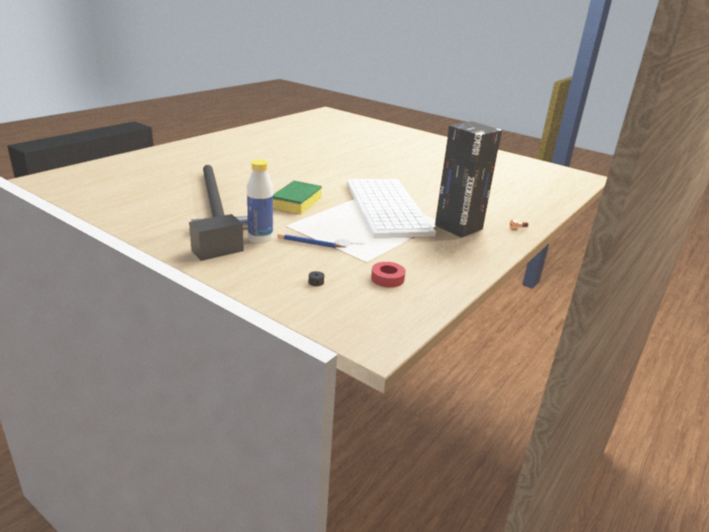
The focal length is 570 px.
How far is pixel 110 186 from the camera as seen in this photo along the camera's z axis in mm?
1288

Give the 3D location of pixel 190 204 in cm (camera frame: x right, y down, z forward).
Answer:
(-35.6, -13.3, 123.0)

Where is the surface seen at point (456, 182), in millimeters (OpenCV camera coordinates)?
(204, -167, 1133)

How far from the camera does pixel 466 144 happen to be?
109.0 cm

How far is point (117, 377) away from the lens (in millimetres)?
930

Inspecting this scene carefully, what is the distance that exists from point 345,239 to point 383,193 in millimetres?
243

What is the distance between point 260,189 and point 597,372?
25.11 inches

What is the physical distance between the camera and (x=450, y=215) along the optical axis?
117.0cm

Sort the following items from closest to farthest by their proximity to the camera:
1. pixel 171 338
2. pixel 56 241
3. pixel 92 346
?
pixel 171 338 < pixel 56 241 < pixel 92 346

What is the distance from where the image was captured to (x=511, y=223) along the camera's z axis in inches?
47.90

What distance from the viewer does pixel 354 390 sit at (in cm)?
210.1

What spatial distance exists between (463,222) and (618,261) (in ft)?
1.894

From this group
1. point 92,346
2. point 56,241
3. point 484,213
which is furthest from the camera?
point 484,213

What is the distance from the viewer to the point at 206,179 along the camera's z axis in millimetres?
1312

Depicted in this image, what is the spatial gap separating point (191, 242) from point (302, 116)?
1041mm

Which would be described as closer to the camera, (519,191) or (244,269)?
(244,269)

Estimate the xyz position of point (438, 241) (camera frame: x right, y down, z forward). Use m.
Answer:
(0.169, -0.049, 1.148)

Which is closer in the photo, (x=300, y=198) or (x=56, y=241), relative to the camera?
(x=56, y=241)

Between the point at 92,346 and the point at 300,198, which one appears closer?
the point at 92,346

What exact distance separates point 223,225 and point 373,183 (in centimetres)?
46.7

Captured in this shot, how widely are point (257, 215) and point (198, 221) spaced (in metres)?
0.107

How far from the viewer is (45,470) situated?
1.387 metres

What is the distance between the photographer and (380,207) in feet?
4.058
